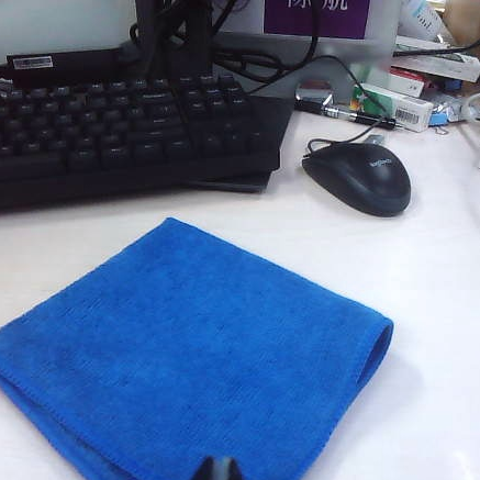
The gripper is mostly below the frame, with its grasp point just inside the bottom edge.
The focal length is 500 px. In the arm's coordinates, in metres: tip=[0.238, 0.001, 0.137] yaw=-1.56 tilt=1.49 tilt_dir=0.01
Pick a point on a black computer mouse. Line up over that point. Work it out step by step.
Black computer mouse: at (357, 177)
Spot straight below the gripper: below the picture
Error right in the picture ≈ 0.077 m
Error up in the picture ≈ 0.309 m
Picture right, in the arm's axes = (cos(yaw), sin(yaw)) = (cos(-1.56), sin(-1.56)) = (0.011, -1.000)
Picture up, in the arm's axes = (-sin(yaw), cos(yaw)) = (1.000, 0.011)
Move = error right * picture right + error up * picture up = 0.077 * (0.011, -1.000) + 0.309 * (1.000, 0.011) = (0.310, -0.074) m
Target = tip + move = (0.238, 0.001) + (0.310, -0.074) = (0.548, -0.073) m
Distance to move = sqrt(0.310^2 + (-0.074)^2) = 0.319 m
Lined up already (within 0.02 m)? 0.319 >= 0.02, so no
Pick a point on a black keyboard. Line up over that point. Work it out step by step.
Black keyboard: at (85, 133)
Spot straight below the gripper: below the picture
Error right in the picture ≈ -0.140 m
Error up in the picture ≈ 0.335 m
Picture right, in the arm's axes = (cos(yaw), sin(yaw)) = (cos(-1.56), sin(-1.56)) = (0.011, -1.000)
Picture up, in the arm's axes = (-sin(yaw), cos(yaw)) = (1.000, 0.011)
Move = error right * picture right + error up * picture up = -0.140 * (0.011, -1.000) + 0.335 * (1.000, 0.011) = (0.333, 0.144) m
Target = tip + move = (0.238, 0.001) + (0.333, 0.144) = (0.571, 0.145) m
Distance to move = sqrt(0.333^2 + 0.144^2) = 0.363 m
Lined up already (within 0.02 m)? 0.363 >= 0.02, so no
